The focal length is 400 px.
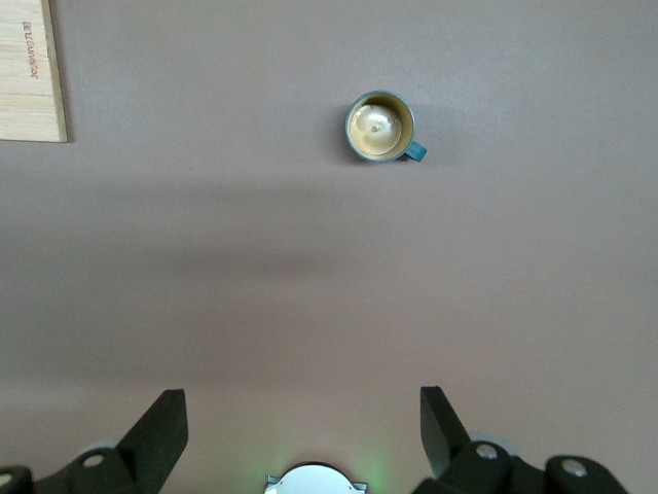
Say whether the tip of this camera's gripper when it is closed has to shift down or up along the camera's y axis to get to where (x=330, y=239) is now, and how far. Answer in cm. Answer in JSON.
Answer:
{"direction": "up", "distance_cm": 7.4}

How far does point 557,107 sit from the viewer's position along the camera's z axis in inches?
21.42

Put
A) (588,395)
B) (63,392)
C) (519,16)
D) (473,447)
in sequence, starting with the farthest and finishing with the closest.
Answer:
(63,392), (588,395), (519,16), (473,447)

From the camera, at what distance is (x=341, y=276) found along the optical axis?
24.56 inches

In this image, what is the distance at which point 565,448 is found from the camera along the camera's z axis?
0.686 metres

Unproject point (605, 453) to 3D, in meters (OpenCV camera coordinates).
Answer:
(0.474, 0.355, 0.684)

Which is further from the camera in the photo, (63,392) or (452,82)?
(63,392)

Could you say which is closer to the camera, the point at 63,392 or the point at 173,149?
the point at 173,149

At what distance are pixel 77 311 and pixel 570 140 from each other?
2.664 ft

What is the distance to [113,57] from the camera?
21.85 inches

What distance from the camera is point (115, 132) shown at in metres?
0.582

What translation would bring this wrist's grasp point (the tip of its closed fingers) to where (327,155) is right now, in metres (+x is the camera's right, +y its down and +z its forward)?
(0.005, -0.194, 0.413)

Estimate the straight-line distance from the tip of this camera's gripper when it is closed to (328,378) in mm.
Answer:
533

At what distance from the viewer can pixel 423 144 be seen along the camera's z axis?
0.567 meters

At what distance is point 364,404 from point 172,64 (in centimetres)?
61.1

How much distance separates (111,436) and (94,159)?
1.650 feet

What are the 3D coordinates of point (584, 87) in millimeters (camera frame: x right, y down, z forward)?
(344, -219, 536)

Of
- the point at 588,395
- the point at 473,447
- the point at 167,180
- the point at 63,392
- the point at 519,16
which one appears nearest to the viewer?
the point at 473,447

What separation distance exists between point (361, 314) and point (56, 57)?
1.904 feet

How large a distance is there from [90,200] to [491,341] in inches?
26.41

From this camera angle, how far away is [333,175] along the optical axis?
58.4cm

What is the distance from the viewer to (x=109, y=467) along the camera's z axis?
10.0 cm

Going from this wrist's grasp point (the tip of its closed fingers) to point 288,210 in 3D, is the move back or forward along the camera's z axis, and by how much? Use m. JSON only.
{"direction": "forward", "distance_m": 0.437}

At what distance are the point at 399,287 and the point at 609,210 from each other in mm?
325

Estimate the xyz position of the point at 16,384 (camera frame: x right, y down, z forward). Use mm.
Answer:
(-565, 244, 708)

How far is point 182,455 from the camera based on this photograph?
0.731 m

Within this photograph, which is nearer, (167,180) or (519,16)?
(519,16)
